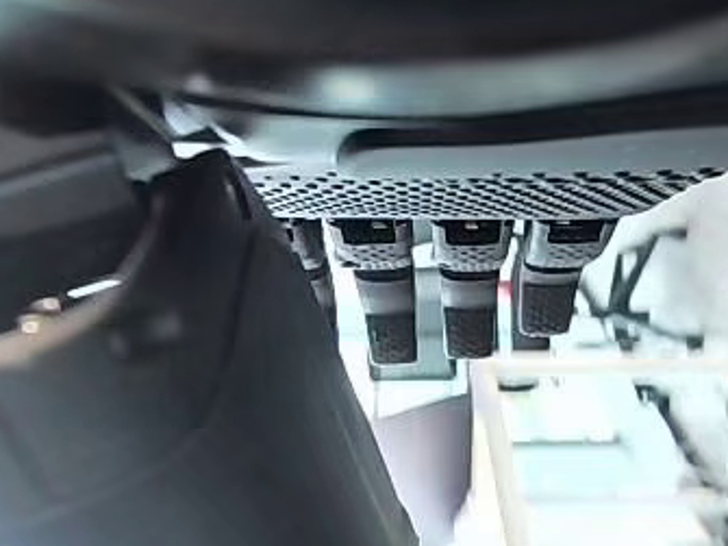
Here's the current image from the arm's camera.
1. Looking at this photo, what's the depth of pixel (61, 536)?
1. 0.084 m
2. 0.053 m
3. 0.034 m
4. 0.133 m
2
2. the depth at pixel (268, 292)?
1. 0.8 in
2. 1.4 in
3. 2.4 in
3
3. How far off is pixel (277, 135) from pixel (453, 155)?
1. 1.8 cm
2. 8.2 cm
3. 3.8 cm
1
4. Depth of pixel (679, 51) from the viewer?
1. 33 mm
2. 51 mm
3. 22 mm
2
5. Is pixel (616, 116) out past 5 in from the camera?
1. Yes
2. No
2
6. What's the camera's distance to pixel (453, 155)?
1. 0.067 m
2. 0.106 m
1
